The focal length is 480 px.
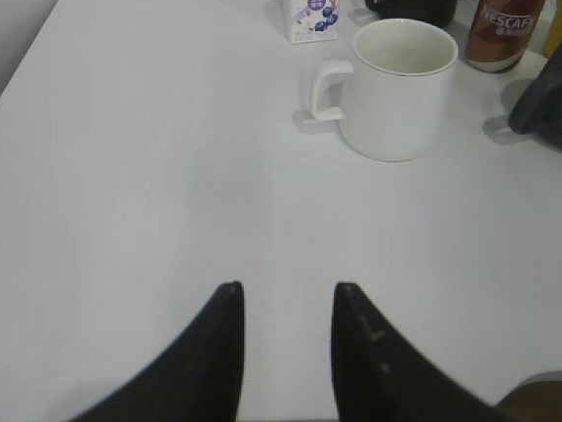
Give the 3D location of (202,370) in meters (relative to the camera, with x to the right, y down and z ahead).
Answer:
(-0.013, 0.026, 0.080)

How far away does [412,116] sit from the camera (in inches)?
14.87

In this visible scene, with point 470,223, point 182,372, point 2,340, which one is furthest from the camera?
point 470,223

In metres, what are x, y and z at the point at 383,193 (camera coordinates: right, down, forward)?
(0.082, -0.014, 0.384)

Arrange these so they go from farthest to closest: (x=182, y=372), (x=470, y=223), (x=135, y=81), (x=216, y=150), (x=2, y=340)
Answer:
(x=135, y=81)
(x=216, y=150)
(x=470, y=223)
(x=2, y=340)
(x=182, y=372)

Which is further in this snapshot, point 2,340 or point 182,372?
point 2,340

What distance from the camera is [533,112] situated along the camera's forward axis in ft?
1.264

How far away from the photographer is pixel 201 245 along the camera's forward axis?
0.353 m

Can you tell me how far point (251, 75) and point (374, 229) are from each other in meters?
0.222

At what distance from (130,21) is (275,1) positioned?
17.7cm

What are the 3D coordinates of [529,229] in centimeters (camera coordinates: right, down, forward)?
(18.3, 1.3, 36.0)

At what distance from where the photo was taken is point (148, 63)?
50.2cm

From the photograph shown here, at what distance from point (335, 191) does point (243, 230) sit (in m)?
0.081

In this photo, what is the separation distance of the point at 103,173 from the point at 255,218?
0.448ft

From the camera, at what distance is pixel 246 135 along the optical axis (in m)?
0.429

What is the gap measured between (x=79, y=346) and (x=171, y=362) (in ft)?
0.833

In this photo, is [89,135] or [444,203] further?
[89,135]

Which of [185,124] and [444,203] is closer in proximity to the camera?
[444,203]

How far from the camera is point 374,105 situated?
0.379 meters

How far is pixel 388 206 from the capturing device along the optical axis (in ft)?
1.230

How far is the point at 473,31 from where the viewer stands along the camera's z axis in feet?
1.566

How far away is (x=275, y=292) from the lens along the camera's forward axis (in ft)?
1.077

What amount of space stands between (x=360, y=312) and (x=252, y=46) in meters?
0.469
